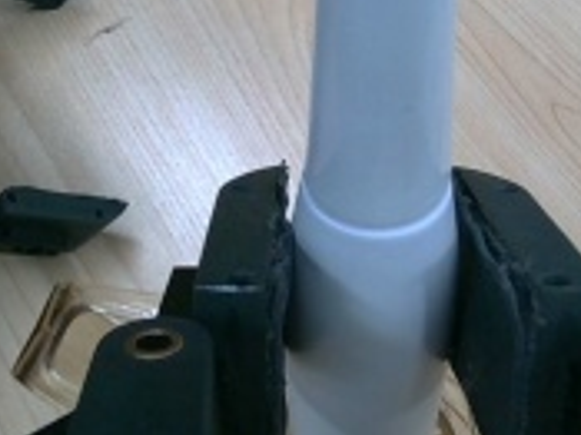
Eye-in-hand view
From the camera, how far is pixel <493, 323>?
8.3cm
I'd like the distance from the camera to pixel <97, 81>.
25.8cm
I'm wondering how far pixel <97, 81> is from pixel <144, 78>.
1.7cm
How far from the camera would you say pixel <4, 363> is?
22.0cm
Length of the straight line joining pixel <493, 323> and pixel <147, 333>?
3.8cm
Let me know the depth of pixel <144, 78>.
25.9cm
